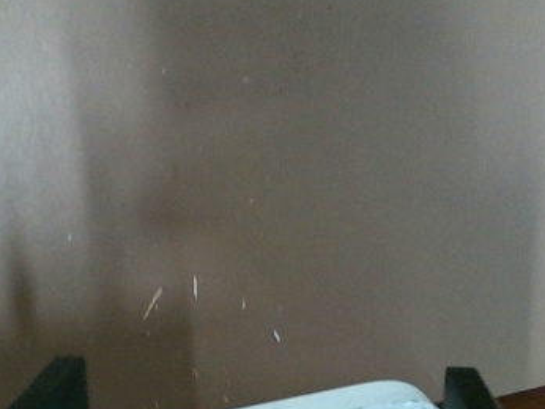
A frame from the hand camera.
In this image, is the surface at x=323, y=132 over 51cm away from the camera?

nope

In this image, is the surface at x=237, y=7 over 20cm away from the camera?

yep

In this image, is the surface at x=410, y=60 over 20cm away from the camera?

yep

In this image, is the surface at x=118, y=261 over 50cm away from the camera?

nope

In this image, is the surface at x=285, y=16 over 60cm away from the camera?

nope

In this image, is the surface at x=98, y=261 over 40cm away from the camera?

nope

